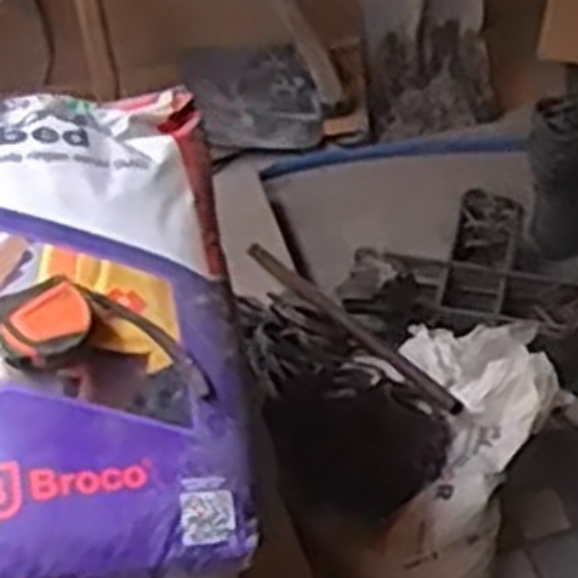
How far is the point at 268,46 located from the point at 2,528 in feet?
5.65

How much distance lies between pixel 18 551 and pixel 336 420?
78.1 cm

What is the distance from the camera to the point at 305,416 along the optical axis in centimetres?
165.2

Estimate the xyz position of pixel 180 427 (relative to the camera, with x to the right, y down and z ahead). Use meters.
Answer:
(-0.082, 0.106, 0.933)

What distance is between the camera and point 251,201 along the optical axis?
2251mm

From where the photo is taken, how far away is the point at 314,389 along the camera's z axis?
166.8cm

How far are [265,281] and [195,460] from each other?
1.05 meters

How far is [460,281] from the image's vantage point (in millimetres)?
1957

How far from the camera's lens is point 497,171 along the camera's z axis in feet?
6.94

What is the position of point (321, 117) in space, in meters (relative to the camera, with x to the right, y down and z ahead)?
(0.065, -0.328, 2.421)

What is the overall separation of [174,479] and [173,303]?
6.13 inches

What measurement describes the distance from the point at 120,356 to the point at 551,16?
140.3cm

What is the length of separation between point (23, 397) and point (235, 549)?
0.20m

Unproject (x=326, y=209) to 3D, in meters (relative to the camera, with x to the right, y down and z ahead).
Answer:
(0.069, -0.141, 2.252)

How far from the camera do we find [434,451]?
158.6 centimetres

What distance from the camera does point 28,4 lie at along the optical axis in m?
2.07

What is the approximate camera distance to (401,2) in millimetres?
2354

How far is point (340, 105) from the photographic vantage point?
243.7 centimetres
